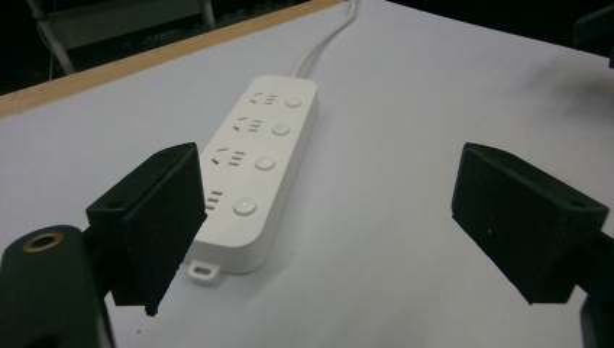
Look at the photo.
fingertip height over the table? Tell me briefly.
I'd estimate 11.8 centimeters.
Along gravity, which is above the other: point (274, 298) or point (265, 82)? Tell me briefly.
Point (265, 82) is higher.
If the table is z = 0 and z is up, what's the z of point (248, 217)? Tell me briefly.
Its height is 3.1 centimeters.
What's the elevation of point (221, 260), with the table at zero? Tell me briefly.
Its height is 1.6 centimeters.
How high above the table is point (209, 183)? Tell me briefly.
It's 3.2 centimeters up.
